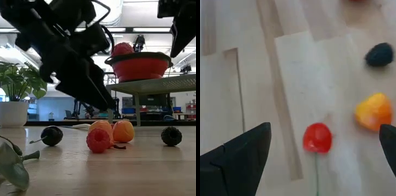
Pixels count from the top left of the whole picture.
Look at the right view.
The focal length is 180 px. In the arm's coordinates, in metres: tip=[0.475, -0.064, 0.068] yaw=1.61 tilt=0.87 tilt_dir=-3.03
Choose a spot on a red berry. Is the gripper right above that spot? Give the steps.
Red berry: pixel (317, 138)
Going straight down, the gripper lands at: (326, 144)
Gap right in the picture: about -0.007 m
Gap up in the picture: about 0.004 m
Picture right, in the arm's axes = (cos(yaw), sin(yaw)) = (cos(1.61), sin(1.61)) = (-0.039, 0.999)
Picture up, in the arm's axes = (-sin(yaw), cos(yaw)) = (-0.999, -0.039)
Move = gap right * picture right + gap up * picture up = -0.007 * (-0.039, 0.999) + 0.004 * (-0.999, -0.039) = (-0.004, -0.007) m
New position = tip + move = (0.475, -0.064) + (-0.004, -0.007) = (0.471, -0.071) m
Length of the move = sqrt((-0.004)^2 + (-0.007)^2) = 0.008 m
Lined up (within 0.02 m)? 0.008 < 0.02, so yes
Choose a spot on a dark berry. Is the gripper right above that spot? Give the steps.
Dark berry: pixel (379, 55)
Going straight down, the gripper lands at: (326, 144)
Gap right in the picture: about 0.054 m
Gap up in the picture: about 0.081 m
Picture right, in the arm's axes = (cos(yaw), sin(yaw)) = (cos(1.61), sin(1.61)) = (-0.039, 0.999)
Picture up, in the arm's axes = (-sin(yaw), cos(yaw)) = (-0.999, -0.039)
Move = gap right * picture right + gap up * picture up = 0.054 * (-0.039, 0.999) + 0.081 * (-0.999, -0.039) = (-0.083, 0.051) m
New position = tip + move = (0.475, -0.064) + (-0.083, 0.051) = (0.392, -0.013) m
Length of the move = sqrt((-0.083)^2 + 0.051^2) = 0.097 m
Lined up (within 0.02 m)? 0.097 >= 0.02, so no
